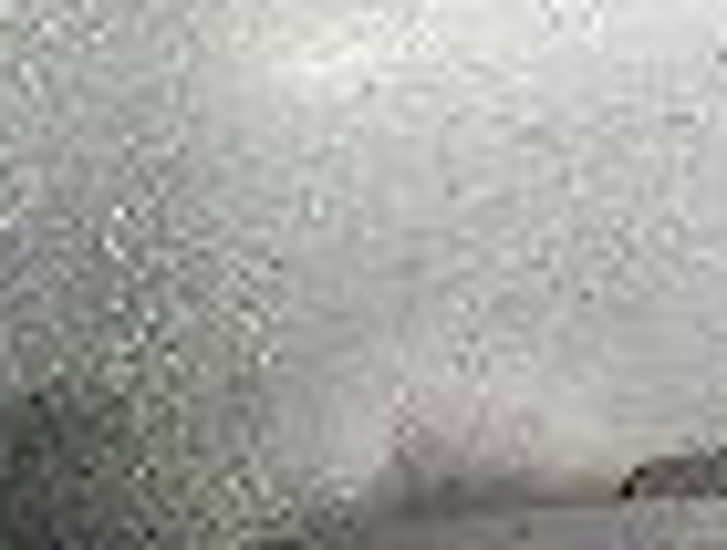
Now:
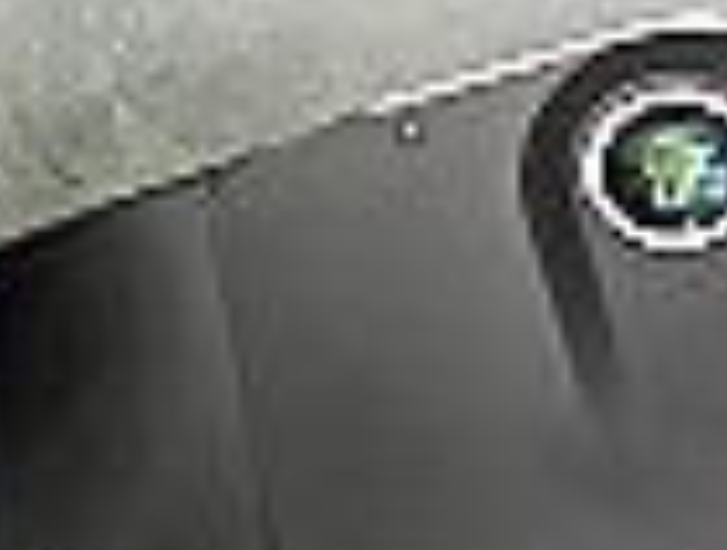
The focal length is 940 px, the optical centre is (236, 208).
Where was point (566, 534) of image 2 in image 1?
out of view
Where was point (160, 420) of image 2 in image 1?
out of view
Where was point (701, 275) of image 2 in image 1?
out of view
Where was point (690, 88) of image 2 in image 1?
out of view
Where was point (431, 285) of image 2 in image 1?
out of view
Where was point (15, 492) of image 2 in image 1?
out of view
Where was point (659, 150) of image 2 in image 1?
out of view
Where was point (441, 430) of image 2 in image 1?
out of view
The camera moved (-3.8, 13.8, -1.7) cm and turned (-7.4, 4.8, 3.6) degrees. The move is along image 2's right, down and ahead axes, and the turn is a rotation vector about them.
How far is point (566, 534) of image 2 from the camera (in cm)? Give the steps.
Match in image 1: out of view, so can't triangulate
Depth by eye ~ 31.2 cm
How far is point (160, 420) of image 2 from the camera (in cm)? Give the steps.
Match in image 1: out of view, so can't triangulate
Depth by eye ~ 42.6 cm
